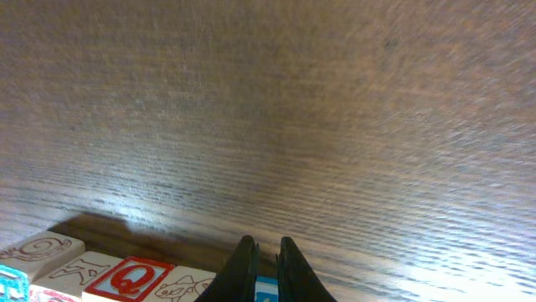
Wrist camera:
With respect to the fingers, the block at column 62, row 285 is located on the left.
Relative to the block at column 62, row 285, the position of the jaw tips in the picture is higher.
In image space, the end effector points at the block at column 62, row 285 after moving down.
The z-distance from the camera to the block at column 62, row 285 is 0.125 m.
